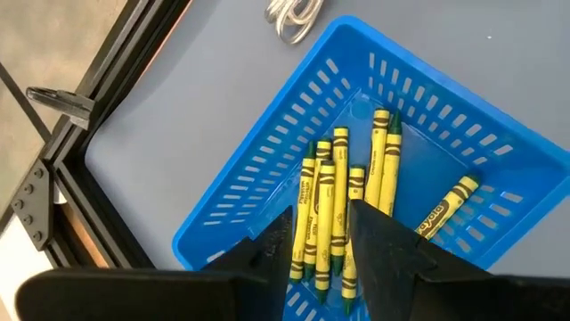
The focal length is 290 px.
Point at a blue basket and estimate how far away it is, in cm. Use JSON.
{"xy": [357, 72], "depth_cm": 16.0}
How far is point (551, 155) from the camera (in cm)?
10.0
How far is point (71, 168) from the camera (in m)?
0.26
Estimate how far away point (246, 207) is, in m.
0.19
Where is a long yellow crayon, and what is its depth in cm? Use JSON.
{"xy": [341, 130], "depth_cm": 17.5}
